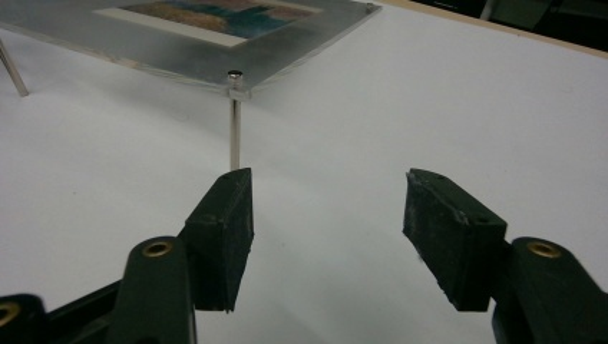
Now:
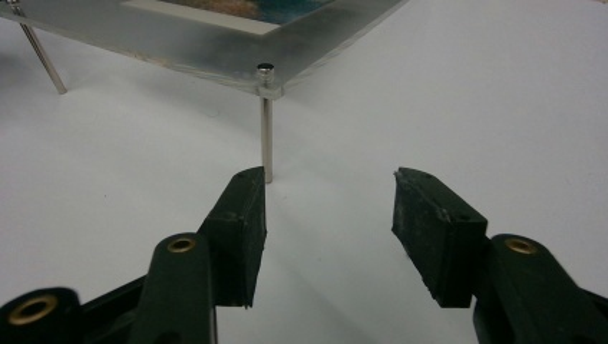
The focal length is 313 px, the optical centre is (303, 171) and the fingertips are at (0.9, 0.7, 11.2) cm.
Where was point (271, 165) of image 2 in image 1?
[238, 165]
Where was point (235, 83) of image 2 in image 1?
[208, 86]
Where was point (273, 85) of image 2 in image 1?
[242, 88]
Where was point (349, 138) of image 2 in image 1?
[312, 142]
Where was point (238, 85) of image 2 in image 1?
[211, 87]
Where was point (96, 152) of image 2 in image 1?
[64, 153]
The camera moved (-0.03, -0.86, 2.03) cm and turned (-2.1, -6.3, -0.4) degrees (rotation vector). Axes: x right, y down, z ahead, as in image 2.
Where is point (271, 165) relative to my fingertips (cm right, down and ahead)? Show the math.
Same point in image 1: (238, 165)
Lens distortion: small
Corrected for the turn = (238, 165) rotated by (2.1, 6.3, 0.4) degrees = (273, 153)
Shift in y = 153 − 165 = -12 px
Pixels from centre = 153 − 171 = -18 px
Depth = (focal length × move down − pixels from centre × move ahead) / shift = (313 × (-0.86) − (-18) × 2.03) / (-12) = (-269.18 − (-36.54)) / (-12) = -232.64 / (-12) = 19.4 cm
Right of the camera = (x − centre x) × depth / focal length = (271 − 303) × 19.4 / 313 = -2.0 cm
Down from the camera = (y − centre y) × depth / focal length = (165 − 171) × 19.4 / 313 = -0.4 cm
From the fingertips = (right, down, depth) − fingertips = (-2.0, -0.4, 19.4) − (0.9, 0.7, 11.2) = (-2.9, -1.1, 8.2) cm
Between the fingers? no
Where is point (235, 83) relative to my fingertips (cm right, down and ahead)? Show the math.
Same point in image 1: (208, 86)
Lens distortion: small
Corrected for the turn = (208, 86) rotated by (2.1, 6.3, 0.4) degrees = (244, 75)
Shift in x = 244 − 235 = 9 px, too small to triangulate
Estimated depth ≈ 14.5 cm
Right of the camera = (x − centre x) × depth / focal length = (235 − 303) × 14.5 / 313 = -3.2 cm
Down from the camera = (y − centre y) × depth / focal length = (83 − 171) × 14.5 / 313 = -4.1 cm
From the fingertips = (right, down, depth) − fingertips = (-3.2, -4.1, 14.5) − (0.9, 0.7, 11.2) = (-4.1, -4.8, 3.3) cm
Between the fingers? no
